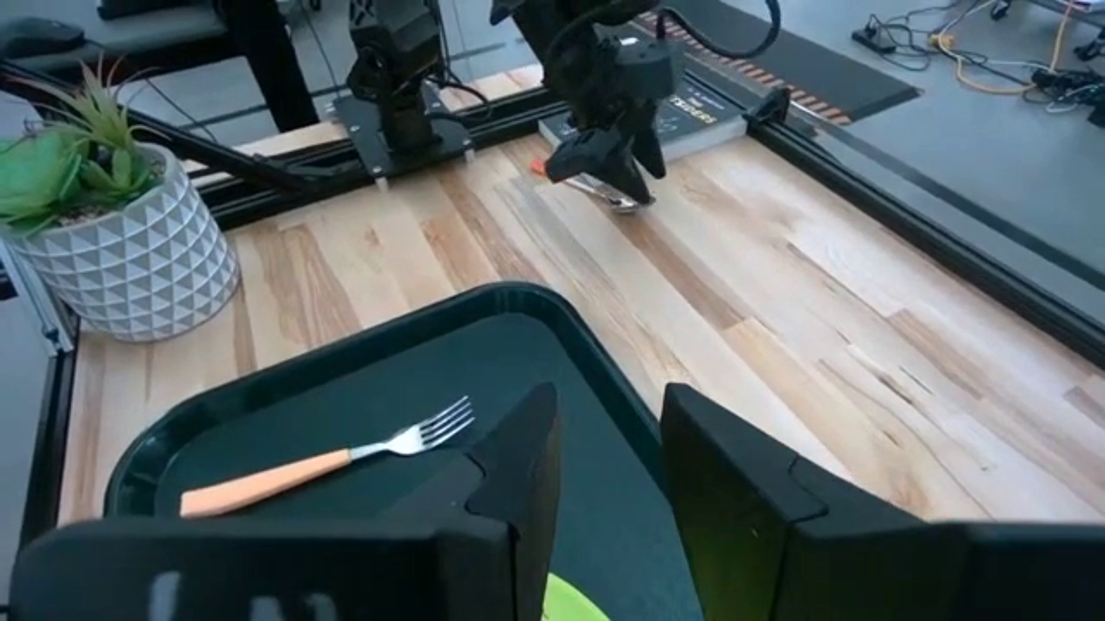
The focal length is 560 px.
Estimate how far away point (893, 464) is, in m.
0.385
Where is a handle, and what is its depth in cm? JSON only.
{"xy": [209, 501], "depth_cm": 38.2}
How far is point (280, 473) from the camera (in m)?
0.392
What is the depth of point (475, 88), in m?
0.802
